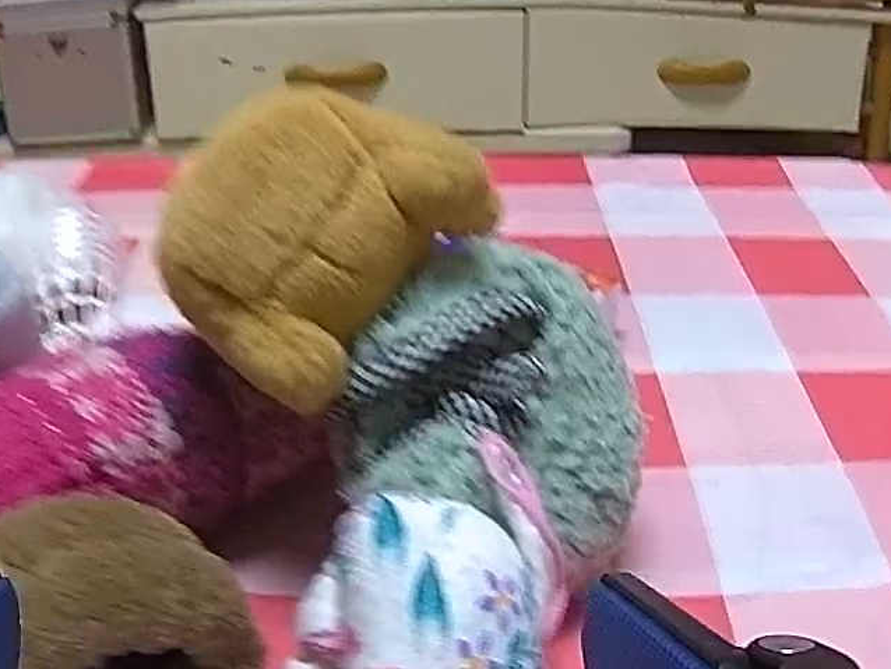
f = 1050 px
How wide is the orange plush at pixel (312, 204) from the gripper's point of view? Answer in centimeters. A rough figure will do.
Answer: approximately 7 cm
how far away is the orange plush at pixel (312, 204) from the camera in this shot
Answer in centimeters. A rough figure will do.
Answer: approximately 22 cm
